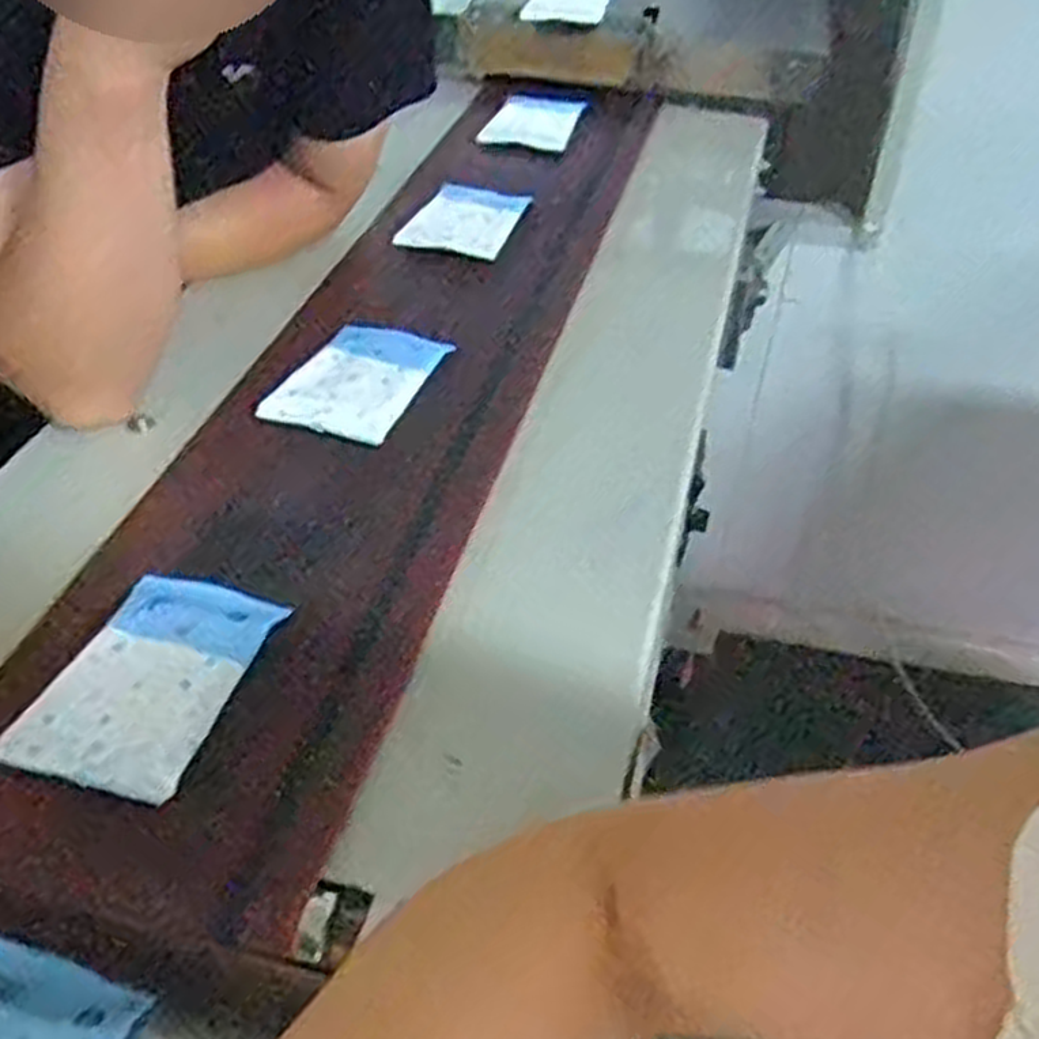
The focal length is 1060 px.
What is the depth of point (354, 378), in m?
0.72
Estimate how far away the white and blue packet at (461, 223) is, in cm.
91.1
